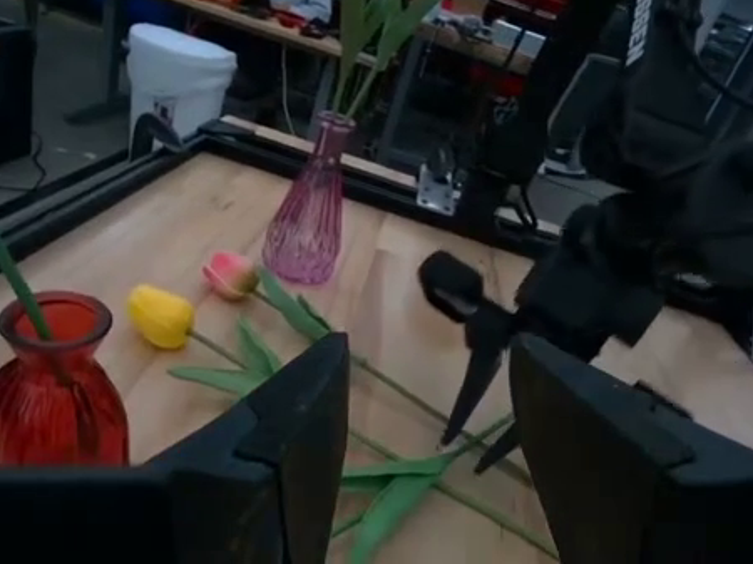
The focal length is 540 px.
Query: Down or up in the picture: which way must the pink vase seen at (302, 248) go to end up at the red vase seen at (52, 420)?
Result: down
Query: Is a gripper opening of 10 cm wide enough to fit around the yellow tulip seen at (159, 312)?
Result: Yes
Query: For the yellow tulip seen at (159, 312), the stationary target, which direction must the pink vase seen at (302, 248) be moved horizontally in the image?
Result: left
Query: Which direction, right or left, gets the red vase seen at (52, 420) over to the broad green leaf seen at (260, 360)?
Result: right
